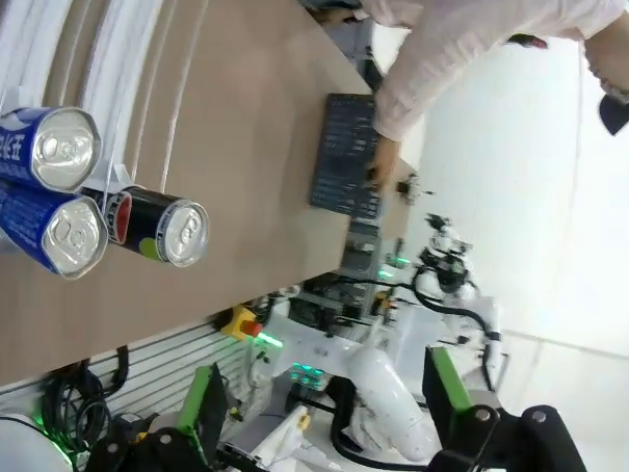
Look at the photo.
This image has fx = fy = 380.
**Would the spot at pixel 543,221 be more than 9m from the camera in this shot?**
Nope

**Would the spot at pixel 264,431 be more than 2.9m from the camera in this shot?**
Nope

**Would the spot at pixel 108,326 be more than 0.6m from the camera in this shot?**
Nope

